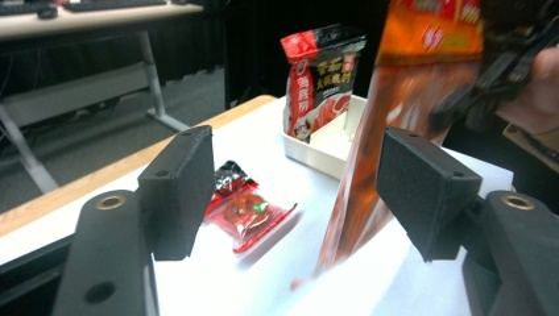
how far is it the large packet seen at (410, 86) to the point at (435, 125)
2.6 inches
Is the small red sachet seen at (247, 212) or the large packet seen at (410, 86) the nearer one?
the large packet
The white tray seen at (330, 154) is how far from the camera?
17.6 inches
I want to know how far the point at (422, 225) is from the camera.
3.3 inches
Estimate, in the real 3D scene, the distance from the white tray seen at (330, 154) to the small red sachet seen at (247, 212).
6.3 inches
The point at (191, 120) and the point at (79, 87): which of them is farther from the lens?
the point at (191, 120)
